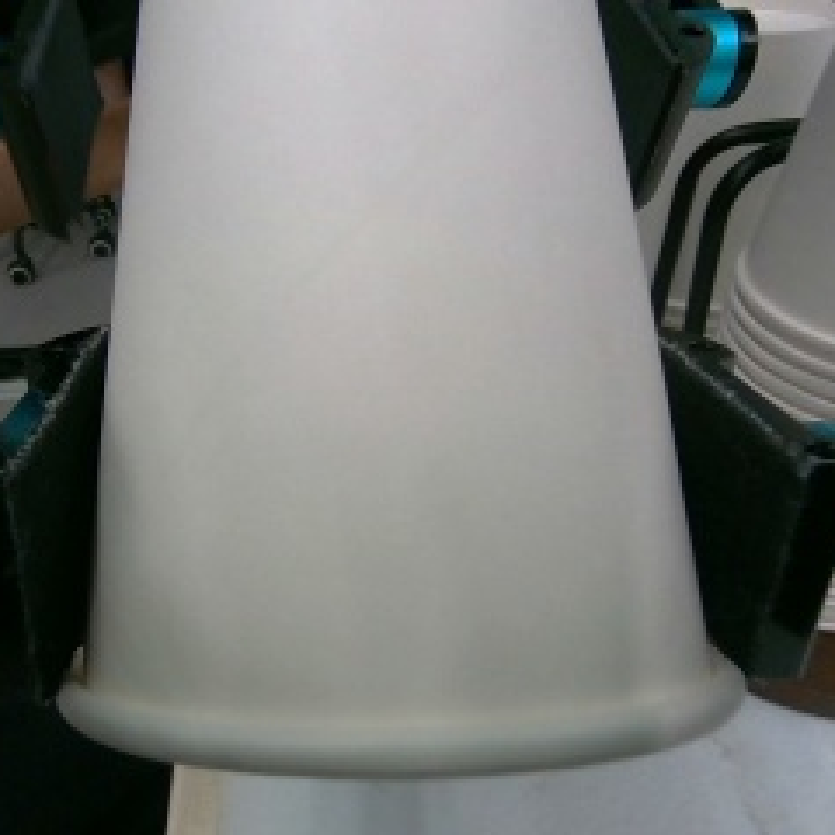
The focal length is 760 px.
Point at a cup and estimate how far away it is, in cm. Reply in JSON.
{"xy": [374, 262], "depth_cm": 7.3}
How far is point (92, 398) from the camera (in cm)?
9.1
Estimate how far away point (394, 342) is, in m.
0.072
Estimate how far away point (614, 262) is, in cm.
8.0
